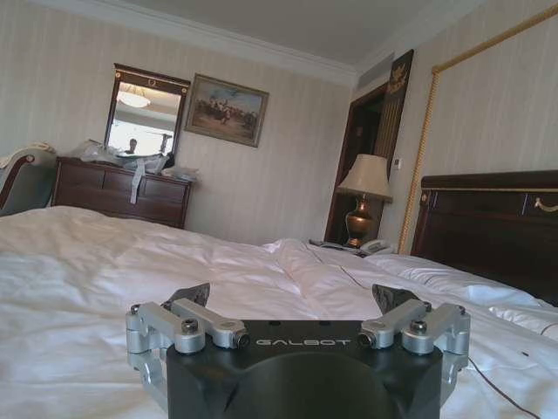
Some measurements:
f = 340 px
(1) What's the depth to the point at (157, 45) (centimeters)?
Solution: 352.2 centimeters
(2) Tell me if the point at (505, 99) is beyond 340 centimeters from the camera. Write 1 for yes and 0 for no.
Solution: 0
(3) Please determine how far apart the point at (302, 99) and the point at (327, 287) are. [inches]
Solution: 129.2 inches
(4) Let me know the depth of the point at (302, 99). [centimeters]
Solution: 386.5 centimeters
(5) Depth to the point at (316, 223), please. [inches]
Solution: 157.3 inches
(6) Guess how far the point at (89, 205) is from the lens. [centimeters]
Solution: 305.0 centimeters
